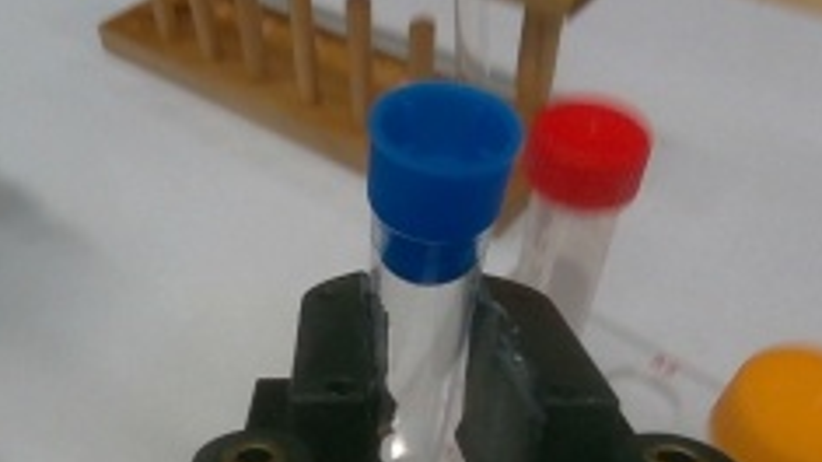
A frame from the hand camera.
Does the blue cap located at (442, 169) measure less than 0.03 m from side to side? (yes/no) Yes
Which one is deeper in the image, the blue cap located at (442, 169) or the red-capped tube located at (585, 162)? The red-capped tube
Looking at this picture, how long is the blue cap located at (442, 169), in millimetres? Approximately 20 mm
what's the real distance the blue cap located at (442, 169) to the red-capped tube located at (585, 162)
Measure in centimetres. Approximately 6.5 cm
